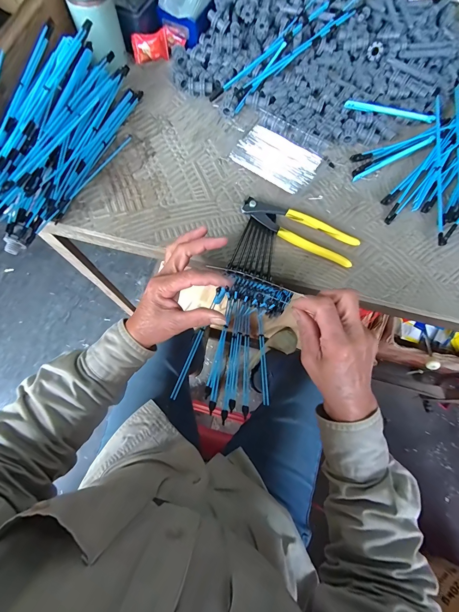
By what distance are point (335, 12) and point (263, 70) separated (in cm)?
17.0

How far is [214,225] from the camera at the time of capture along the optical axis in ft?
1.33

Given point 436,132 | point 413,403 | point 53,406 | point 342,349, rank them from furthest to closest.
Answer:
point 413,403 → point 436,132 → point 53,406 → point 342,349

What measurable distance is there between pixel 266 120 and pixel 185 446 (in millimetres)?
528

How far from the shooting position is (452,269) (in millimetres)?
397

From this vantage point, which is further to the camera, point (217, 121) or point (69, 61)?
point (217, 121)

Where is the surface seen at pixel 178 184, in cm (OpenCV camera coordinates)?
(-7.4, -17.7, 42.2)

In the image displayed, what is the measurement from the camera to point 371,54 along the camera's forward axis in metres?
0.48

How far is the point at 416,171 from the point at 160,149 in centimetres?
38.6

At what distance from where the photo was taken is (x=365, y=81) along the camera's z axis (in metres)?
0.48

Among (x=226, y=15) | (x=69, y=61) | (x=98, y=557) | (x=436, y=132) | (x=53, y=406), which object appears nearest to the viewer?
(x=98, y=557)

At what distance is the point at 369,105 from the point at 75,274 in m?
1.13

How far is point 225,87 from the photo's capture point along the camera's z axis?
1.533ft

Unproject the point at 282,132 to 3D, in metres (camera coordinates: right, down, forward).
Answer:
(0.082, -0.269, 0.448)

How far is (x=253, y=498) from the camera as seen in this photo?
0.41 m

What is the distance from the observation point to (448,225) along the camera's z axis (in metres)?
0.41

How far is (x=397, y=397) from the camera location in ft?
3.53

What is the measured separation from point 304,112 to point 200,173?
0.19 metres

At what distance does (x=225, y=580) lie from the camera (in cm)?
20.9

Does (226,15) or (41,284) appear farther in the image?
(41,284)

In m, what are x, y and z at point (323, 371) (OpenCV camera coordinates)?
(0.091, 0.063, 0.278)

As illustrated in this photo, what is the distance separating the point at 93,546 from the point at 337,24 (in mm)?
751
